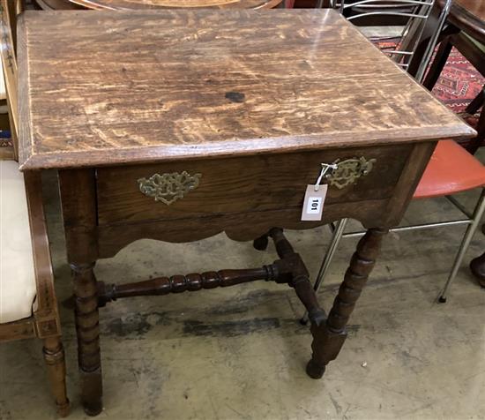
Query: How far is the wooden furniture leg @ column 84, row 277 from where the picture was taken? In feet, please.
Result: 5.0 feet.
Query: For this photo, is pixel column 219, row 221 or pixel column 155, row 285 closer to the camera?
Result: Pixel column 219, row 221.
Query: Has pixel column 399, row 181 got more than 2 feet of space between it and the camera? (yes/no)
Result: Yes.
